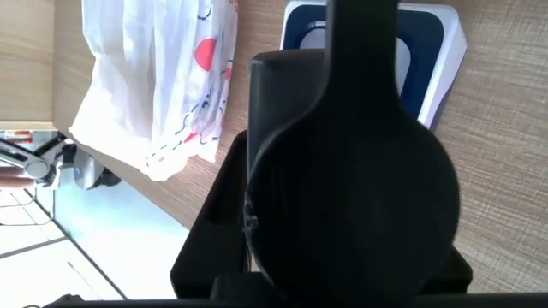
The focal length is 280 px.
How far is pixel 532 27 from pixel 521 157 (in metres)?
0.072

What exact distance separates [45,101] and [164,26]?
48.5 cm

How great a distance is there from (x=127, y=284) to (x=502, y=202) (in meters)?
2.154

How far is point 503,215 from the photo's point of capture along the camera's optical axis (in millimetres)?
167

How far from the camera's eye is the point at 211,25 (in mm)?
220

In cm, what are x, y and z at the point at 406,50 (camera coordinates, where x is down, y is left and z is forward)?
(-4.8, -6.1, 13.2)

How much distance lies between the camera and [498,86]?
165 millimetres

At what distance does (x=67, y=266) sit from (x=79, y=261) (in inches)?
3.03

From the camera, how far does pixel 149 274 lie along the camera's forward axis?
1.683 meters

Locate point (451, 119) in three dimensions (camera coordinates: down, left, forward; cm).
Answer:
(-2.1, -11.2, 17.9)

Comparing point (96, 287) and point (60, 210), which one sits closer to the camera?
point (96, 287)

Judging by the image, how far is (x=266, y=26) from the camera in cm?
25.5

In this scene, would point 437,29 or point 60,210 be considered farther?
point 60,210

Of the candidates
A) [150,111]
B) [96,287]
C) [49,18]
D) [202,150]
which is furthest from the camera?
[96,287]

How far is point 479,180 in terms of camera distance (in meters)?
0.172

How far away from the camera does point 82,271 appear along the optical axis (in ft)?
6.624

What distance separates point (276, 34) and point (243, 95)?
0.209 feet

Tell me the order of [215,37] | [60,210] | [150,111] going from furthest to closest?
[60,210] → [150,111] → [215,37]

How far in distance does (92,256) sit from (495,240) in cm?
254.0

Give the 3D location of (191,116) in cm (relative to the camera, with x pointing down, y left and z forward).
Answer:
(-3.2, 7.4, 24.9)

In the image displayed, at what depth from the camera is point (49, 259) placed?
2014 mm

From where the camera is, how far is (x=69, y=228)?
2324 mm

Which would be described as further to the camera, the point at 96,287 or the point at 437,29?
the point at 96,287
